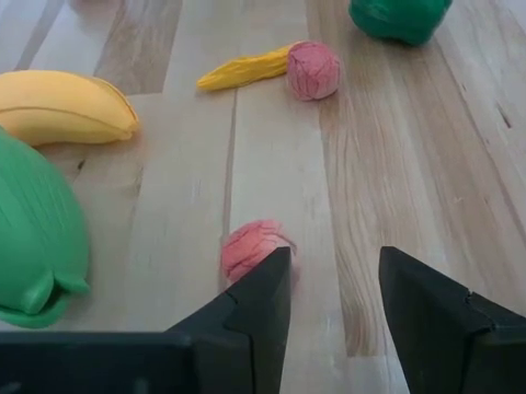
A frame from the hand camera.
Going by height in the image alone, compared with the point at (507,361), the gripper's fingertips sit higher.
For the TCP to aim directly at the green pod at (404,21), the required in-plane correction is 4.5 cm to the right and 7.9 cm up.
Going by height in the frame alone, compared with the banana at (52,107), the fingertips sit lower.
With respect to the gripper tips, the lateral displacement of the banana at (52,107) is 12.6 cm to the left.
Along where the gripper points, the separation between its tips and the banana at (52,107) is 7.0 cm.
